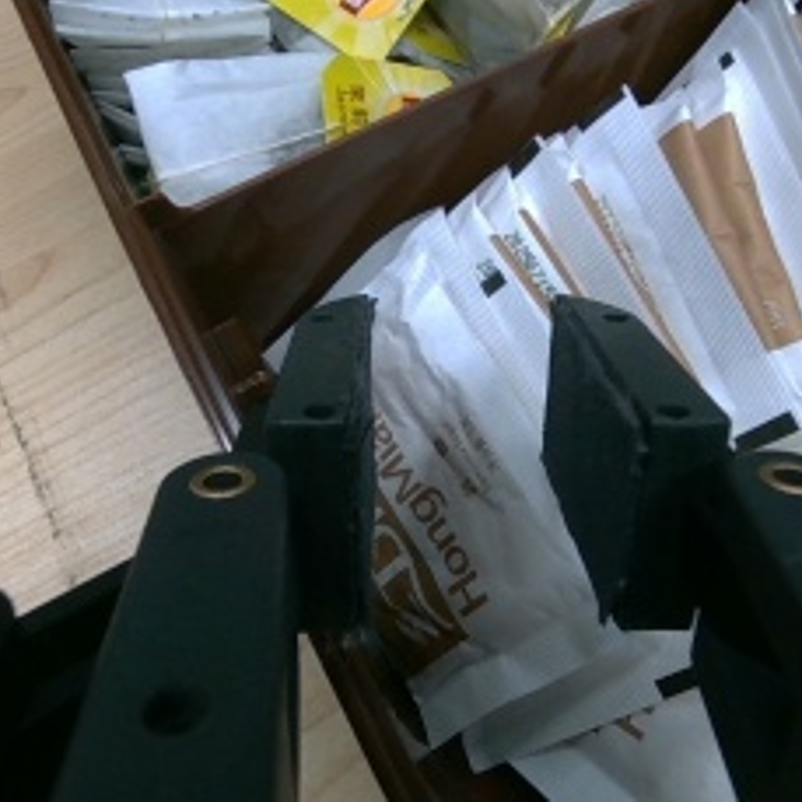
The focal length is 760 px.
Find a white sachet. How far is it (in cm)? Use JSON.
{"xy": [225, 110], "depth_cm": 13.8}
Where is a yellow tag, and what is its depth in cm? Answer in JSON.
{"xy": [355, 1], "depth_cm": 15.3}
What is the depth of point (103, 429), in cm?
16.2
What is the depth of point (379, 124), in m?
0.13
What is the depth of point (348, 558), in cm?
7.9
